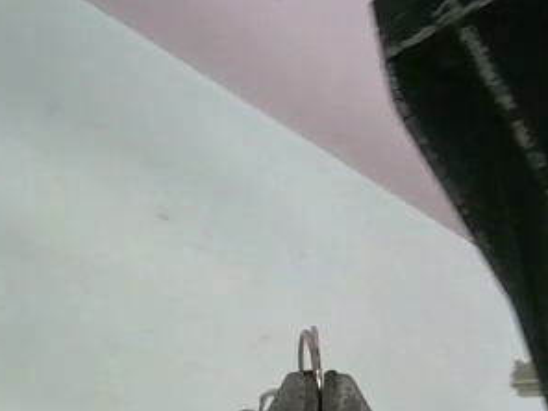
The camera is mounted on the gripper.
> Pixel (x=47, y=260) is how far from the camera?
Approximately 44.3 centimetres
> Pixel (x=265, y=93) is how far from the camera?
Approximately 76.7 centimetres
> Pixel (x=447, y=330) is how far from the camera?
Approximately 69.3 centimetres
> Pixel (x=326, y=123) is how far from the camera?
Approximately 79.5 centimetres
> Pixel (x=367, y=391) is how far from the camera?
Approximately 56.6 centimetres
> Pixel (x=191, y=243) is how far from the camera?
Approximately 52.9 centimetres
